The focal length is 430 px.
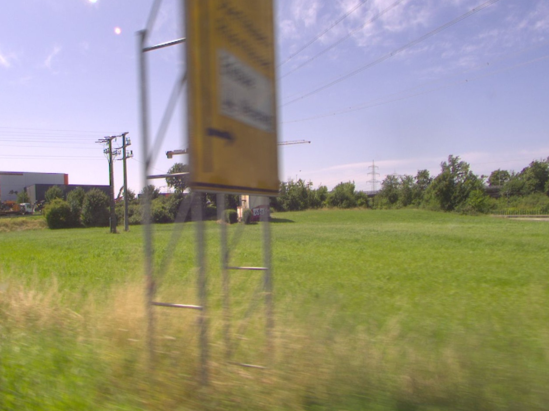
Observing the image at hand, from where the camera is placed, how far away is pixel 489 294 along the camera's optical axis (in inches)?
561

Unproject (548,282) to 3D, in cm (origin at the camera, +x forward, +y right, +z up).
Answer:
(1524, 886, -246)

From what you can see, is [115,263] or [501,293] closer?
[501,293]

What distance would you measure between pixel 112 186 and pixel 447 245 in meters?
47.7

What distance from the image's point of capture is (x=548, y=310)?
37.6ft

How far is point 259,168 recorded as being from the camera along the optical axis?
13.6ft

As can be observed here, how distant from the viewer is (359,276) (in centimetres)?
1853

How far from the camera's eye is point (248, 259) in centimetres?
2380

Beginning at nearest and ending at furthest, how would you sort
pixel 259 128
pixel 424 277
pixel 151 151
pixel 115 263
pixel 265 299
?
1. pixel 151 151
2. pixel 259 128
3. pixel 265 299
4. pixel 424 277
5. pixel 115 263

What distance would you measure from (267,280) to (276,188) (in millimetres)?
12682

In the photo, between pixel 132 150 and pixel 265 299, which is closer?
pixel 265 299

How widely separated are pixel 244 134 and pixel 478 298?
11.9 m

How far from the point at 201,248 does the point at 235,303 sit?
2043 centimetres

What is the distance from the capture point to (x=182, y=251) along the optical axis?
28.6 meters

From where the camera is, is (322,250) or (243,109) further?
(322,250)

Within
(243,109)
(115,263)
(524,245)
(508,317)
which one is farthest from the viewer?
(524,245)

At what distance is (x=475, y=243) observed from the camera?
106 feet

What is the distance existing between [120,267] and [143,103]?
65.4ft

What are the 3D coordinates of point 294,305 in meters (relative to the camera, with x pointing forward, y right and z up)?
(12.40, 0.56, -2.75)

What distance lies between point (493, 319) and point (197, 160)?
1038 cm

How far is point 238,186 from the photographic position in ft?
12.1

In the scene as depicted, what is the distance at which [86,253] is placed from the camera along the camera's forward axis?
29.2 meters

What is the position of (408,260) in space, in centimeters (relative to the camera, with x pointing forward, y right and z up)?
(2331, 685, -275)
